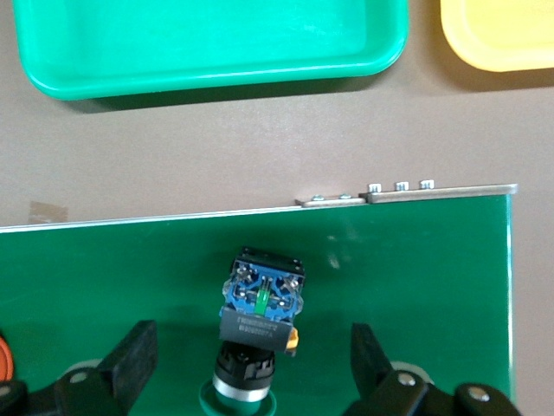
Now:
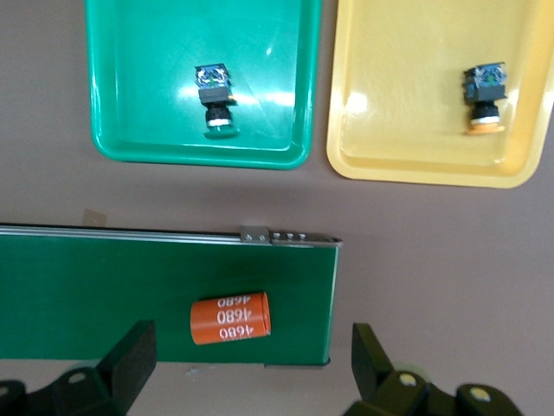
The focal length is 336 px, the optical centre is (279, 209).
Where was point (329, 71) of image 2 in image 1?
out of view
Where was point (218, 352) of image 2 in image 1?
out of view
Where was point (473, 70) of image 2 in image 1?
out of view
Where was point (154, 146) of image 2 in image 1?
[133, 74]
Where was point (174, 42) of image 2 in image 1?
out of view
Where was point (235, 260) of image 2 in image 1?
[298, 245]
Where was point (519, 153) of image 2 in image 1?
out of view
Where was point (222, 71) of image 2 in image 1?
out of view
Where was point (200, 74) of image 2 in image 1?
out of view
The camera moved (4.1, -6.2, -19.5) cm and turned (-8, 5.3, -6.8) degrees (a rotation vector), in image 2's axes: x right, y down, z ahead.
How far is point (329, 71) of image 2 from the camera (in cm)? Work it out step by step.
In image 1: out of view, so can't triangulate
Depth ~ 39.8 cm
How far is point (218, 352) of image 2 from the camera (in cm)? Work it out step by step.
In image 1: out of view, so can't triangulate
Depth ~ 39.5 cm
